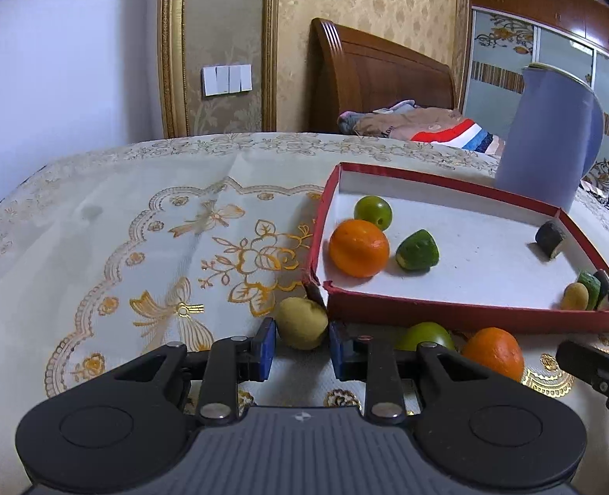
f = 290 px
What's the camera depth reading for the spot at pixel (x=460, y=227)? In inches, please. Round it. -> 11 inches.
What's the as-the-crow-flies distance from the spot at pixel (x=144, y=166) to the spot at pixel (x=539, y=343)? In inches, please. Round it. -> 21 inches.
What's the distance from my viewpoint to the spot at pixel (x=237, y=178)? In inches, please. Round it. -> 13 inches.
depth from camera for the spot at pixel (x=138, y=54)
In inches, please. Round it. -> 23 inches.
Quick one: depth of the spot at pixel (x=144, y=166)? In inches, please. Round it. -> 15 inches.
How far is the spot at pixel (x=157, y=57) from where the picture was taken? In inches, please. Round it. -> 22 inches.
